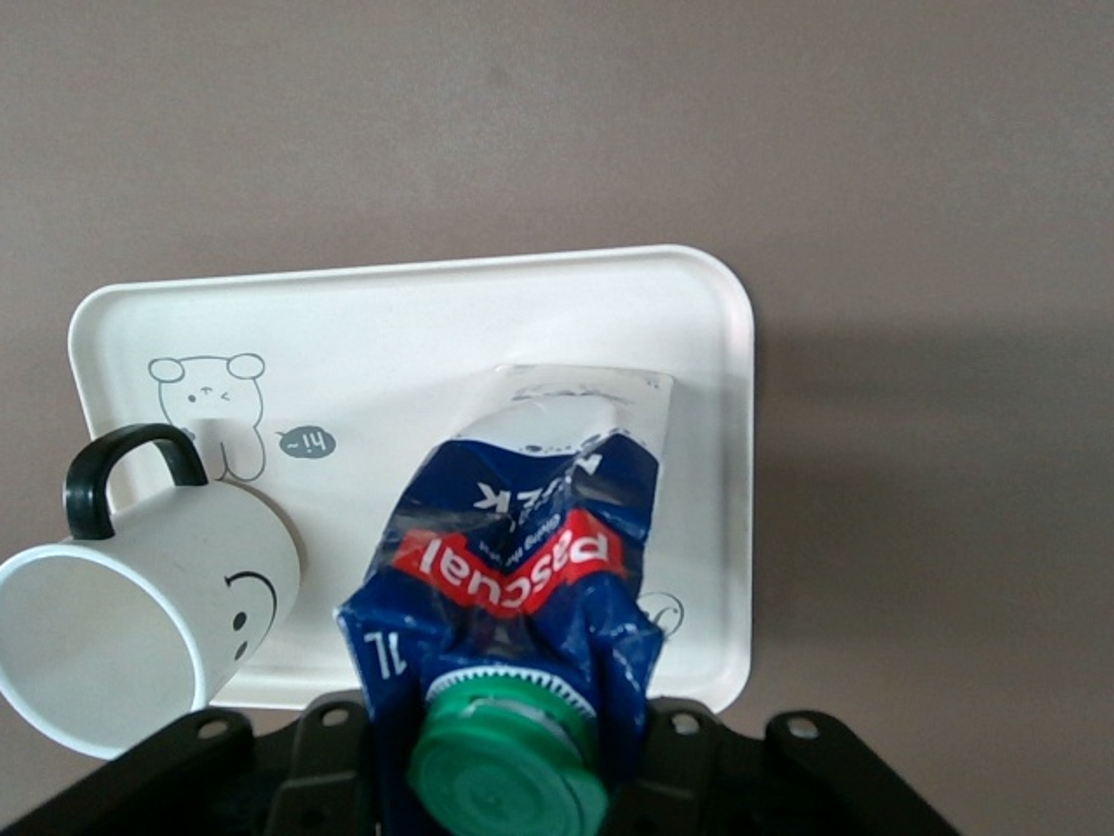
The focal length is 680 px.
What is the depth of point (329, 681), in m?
0.34
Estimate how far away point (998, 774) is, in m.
0.31
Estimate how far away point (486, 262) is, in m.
0.28
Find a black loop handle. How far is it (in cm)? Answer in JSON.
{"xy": [87, 479], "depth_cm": 24.8}
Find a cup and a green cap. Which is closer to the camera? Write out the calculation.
Cup: pixel (129, 619), depth ≈ 30.3 cm
Green cap: pixel (505, 753), depth ≈ 10.2 cm
Depths: 10.2 < 30.3
Closer: green cap
